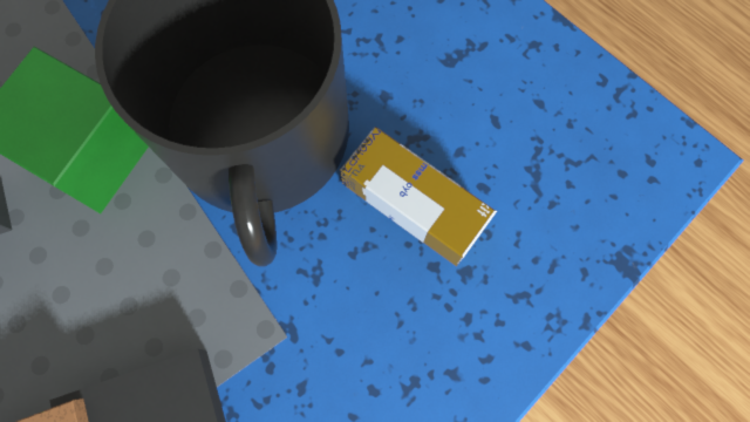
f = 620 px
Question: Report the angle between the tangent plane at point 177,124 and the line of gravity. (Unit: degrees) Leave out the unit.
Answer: 90

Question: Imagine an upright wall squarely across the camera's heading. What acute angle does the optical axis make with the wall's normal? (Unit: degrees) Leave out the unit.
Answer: 75

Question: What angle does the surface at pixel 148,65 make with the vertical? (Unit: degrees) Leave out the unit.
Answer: 0

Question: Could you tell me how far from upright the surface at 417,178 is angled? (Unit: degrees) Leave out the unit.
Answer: 90

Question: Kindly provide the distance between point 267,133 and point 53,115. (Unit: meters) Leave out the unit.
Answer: 0.10

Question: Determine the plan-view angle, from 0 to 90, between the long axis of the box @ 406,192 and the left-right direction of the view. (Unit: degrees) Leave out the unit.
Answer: 37

